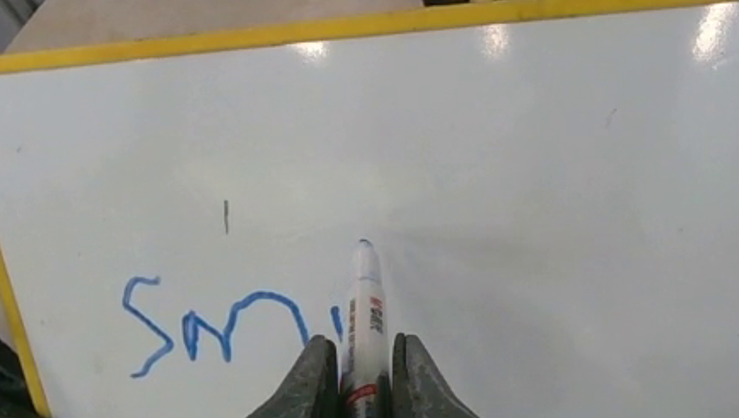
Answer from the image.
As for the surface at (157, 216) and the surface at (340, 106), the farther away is the surface at (157, 216).
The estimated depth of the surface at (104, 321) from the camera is 26.9 cm.
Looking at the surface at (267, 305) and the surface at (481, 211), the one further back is the surface at (267, 305).
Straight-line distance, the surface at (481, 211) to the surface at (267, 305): 8.1 cm.
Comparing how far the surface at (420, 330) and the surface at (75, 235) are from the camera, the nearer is the surface at (420, 330).
